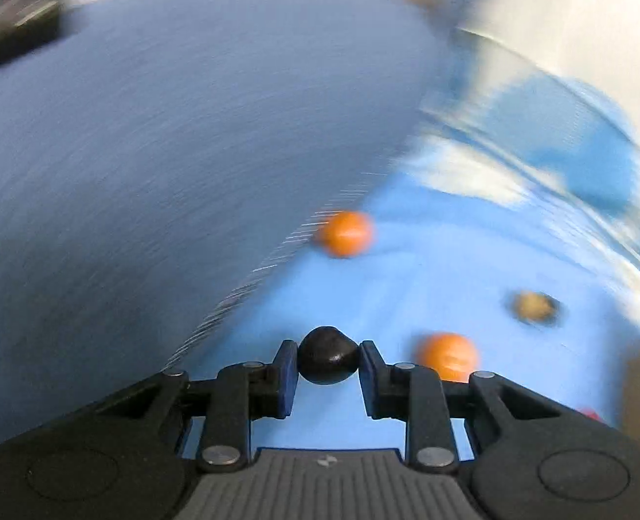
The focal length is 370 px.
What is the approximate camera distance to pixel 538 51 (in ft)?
1.199

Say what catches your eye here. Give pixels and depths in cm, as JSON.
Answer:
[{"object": "dark fruit", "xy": [328, 361], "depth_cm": 14.3}]

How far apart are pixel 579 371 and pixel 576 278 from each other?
0.134 metres

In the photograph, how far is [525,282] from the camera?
0.339 meters

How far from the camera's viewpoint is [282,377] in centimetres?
11.0

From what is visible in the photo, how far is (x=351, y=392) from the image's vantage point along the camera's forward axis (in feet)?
0.757

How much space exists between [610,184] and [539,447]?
52.9 cm

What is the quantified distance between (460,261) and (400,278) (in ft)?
0.245

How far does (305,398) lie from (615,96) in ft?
1.754

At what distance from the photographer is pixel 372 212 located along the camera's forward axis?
0.367 m

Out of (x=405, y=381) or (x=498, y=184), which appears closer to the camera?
(x=405, y=381)

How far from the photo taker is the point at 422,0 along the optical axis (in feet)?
1.844

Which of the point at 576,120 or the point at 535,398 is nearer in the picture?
the point at 535,398

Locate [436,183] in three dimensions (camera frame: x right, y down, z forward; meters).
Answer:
(0.144, -0.095, 0.430)

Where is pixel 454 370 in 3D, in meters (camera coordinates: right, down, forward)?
(0.092, 0.076, 0.230)

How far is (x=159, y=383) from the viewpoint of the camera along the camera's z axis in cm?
8.8

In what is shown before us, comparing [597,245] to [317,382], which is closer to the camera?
[317,382]

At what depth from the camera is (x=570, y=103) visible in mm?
377
